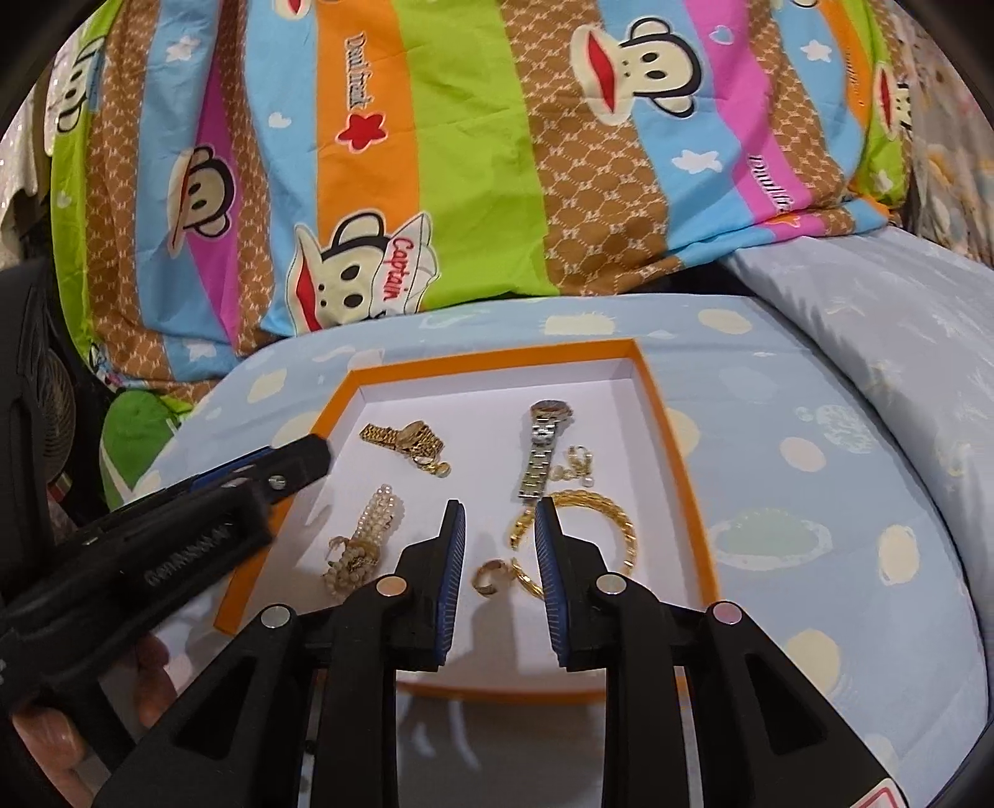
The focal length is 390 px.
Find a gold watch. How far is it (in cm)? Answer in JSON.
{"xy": [407, 437], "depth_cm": 23.7}
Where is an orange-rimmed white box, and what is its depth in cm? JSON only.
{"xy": [673, 455], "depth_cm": 16.6}
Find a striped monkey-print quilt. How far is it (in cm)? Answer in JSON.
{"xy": [497, 156], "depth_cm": 38.6}
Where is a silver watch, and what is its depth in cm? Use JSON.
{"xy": [542, 451], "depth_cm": 21.0}
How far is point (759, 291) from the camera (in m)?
0.314
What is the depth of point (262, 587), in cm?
16.6
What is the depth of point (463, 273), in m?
0.408
